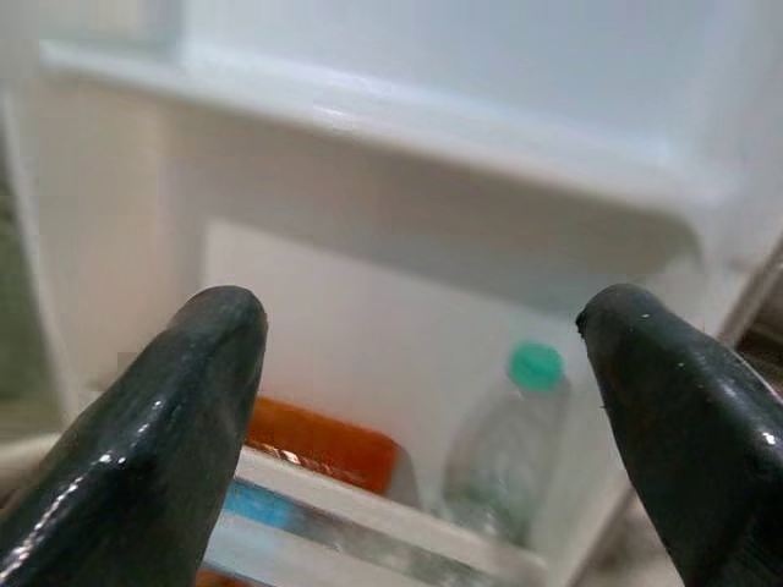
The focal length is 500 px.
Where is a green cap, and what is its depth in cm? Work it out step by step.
Position in the image: (534, 363)
Edges: (529, 389), (541, 343)
Size in the image = √((541 - 529)² + (389 - 343)²) = 48 px
Real size ≈ 2.9 cm
Depth = focal length · real size / size in the image = 500 · 2.9 / 48 = 30.2 cm
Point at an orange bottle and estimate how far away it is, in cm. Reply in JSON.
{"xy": [349, 453], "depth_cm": 35.8}
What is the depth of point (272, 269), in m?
0.343
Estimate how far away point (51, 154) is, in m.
0.276
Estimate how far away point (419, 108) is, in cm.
26.9
